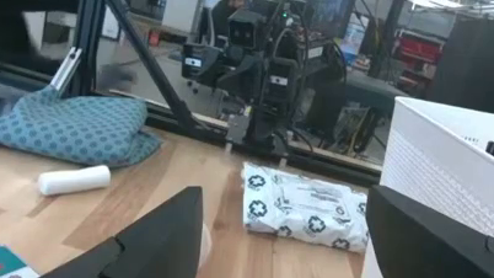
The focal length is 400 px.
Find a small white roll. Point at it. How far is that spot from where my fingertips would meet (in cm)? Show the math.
Where the fingertips would meet: at (288, 201), depth ≈ 10.9 cm
Small white roll: at (65, 181), depth ≈ 46.0 cm
Ahead = object depth − fingertip depth = 46.0 − 10.9 = 35.1 cm
Right of the fingertips ≈ -22.2 cm
Down from the fingertips ≈ 3.7 cm
Straight-line distance = √(ahead² + right² + down²) = √(35.1² + (-22.2)² + 3.7²) = 41.7 cm
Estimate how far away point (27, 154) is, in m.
0.527
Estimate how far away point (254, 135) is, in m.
0.764
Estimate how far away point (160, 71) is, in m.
0.743
